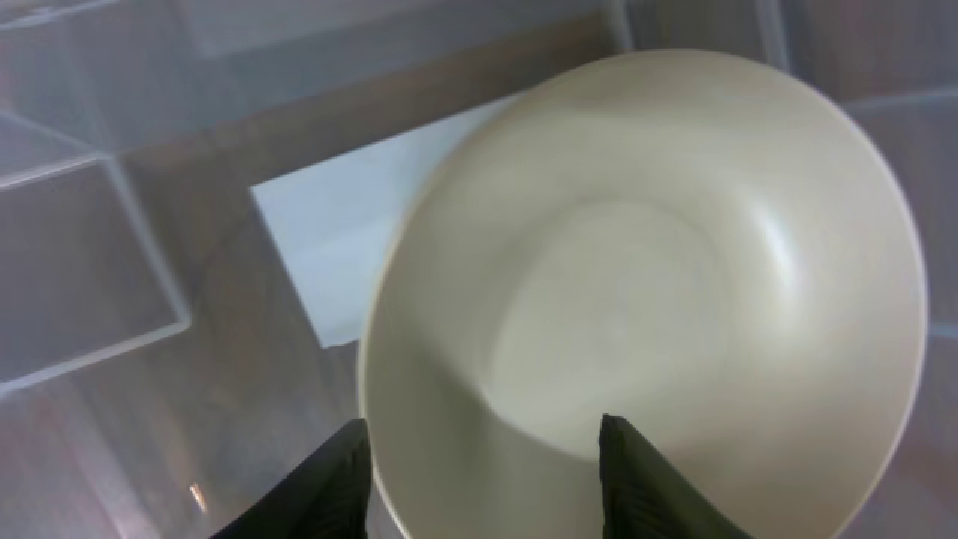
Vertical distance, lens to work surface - 207 mm
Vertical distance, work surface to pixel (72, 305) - 0 mm
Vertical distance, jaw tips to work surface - 119 mm
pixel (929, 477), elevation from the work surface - 35 mm
